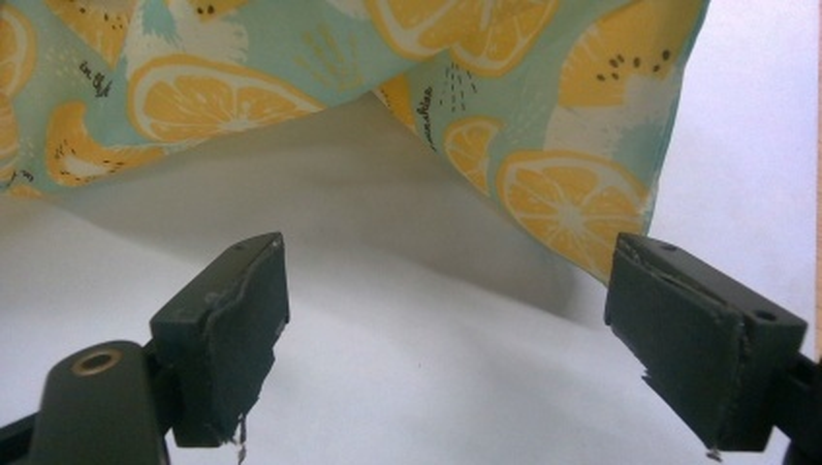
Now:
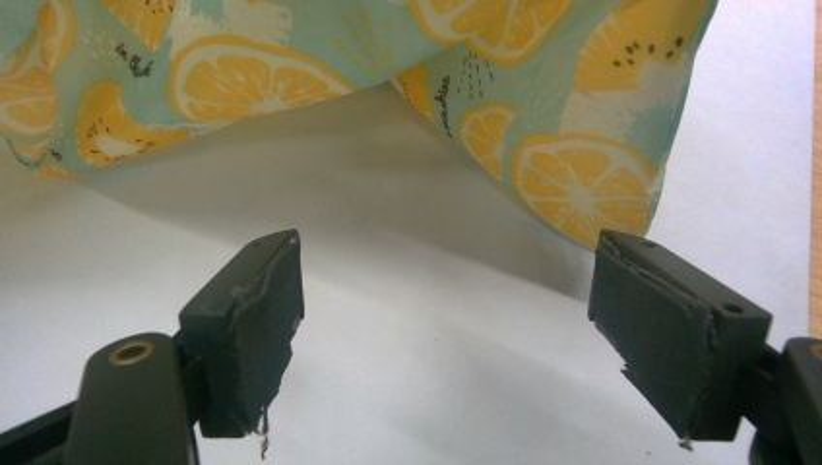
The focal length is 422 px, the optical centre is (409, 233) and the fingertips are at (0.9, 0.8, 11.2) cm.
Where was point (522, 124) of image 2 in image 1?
[506, 140]
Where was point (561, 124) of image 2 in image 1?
[545, 141]
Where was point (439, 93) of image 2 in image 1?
[421, 105]
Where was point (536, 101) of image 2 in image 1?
[519, 116]
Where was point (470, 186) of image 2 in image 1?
[455, 201]
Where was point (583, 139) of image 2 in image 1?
[569, 156]
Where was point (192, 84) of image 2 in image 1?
[152, 105]
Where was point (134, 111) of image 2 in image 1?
[96, 133]
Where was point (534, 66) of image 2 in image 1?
[517, 79]
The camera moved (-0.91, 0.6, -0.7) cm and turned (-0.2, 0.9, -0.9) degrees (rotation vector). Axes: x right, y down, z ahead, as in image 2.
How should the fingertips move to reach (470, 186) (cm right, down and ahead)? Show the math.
In image 1: (455, 201)
Lens distortion: small
Corrected for the turn = (455, 201) rotated by (0.2, -0.9, 0.9) degrees = (449, 200)
Disparity in x = 449 - 470 = -21 px
Pixels from centre = 449 - 409 = 40 px
Depth = (focal length · move right - pixels from centre · move ahead) / disparity = (422 · (-0.91) - 40 · (-0.7)) / (-21) = (-384.02 - (-28)) / (-21) = -356.02 / (-21) = 17.0 cm
Right of the camera = (x - centre x) · depth / focal length = (470 - 409) · 17.0 / 422 = 2.5 cm
Down from the camera = (y - centre y) · depth / focal length = (186 - 233) · 17.0 / 422 = -1.9 cm
From the fingertips = (right, down, depth) - fingertips = (2.5, -1.9, 17.0) - (0.9, 0.8, 11.2) = (1.6, -2.7, 5.8) cm
Between the fingers? no
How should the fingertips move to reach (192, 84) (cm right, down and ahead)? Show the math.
In image 1: (152, 105)
Lens distortion: small
Corrected for the turn = (152, 105) rotated by (0.2, -0.9, 0.9) degrees = (145, 98)
Disparity in x = 145 - 192 = -47 px
Pixels from centre = 145 - 409 = -264 px
Depth = (focal length · move right - pixels from centre · move ahead) / disparity = (422 · (-0.91) - (-264) · (-0.7)) / (-47) = (-384.02 - 184.8) / (-47) = -568.82 / (-47) = 12.1 cm
Right of the camera = (x - centre x) · depth / focal length = (192 - 409) · 12.1 / 422 = -6.2 cm
Down from the camera = (y - centre y) · depth / focal length = (84 - 233) · 12.1 / 422 = -4.3 cm
From the fingertips = (right, down, depth) - fingertips = (-6.2, -4.3, 12.1) - (0.9, 0.8, 11.2) = (-7.1, -5.1, 0.9) cm
Between the fingers? no
